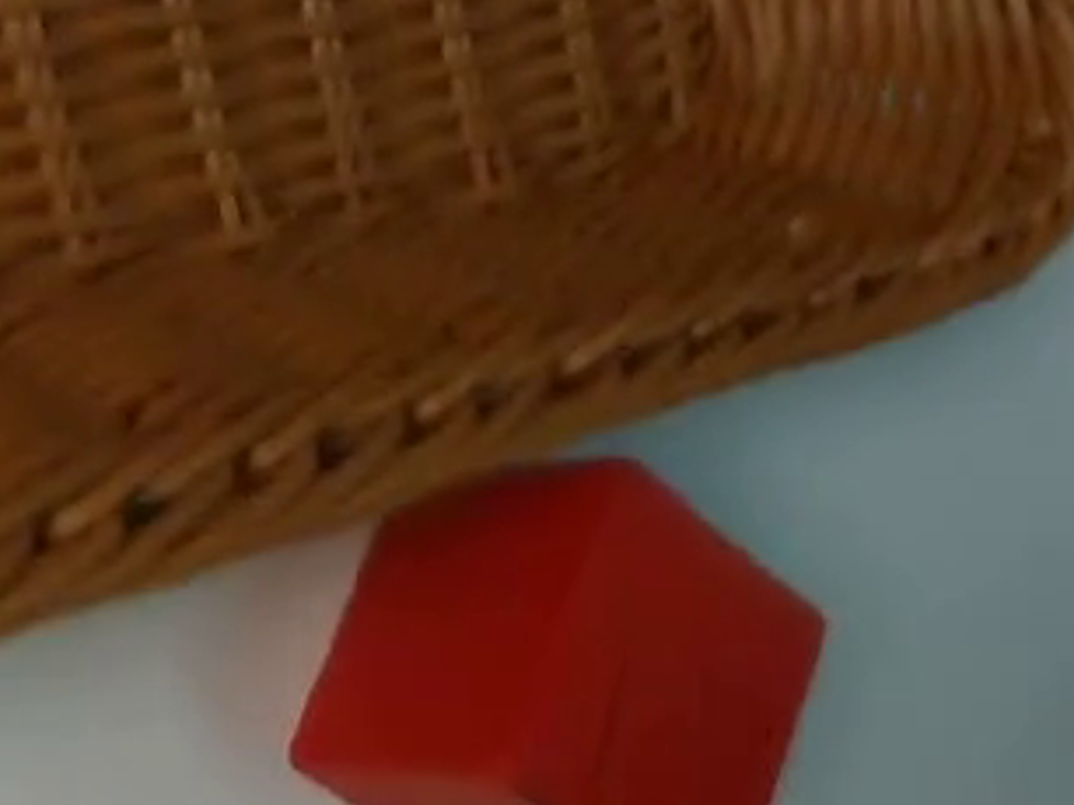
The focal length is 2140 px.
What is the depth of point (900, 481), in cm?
41.4
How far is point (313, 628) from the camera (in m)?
0.326
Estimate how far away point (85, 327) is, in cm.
27.2
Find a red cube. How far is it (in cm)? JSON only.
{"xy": [564, 680], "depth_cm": 29.0}
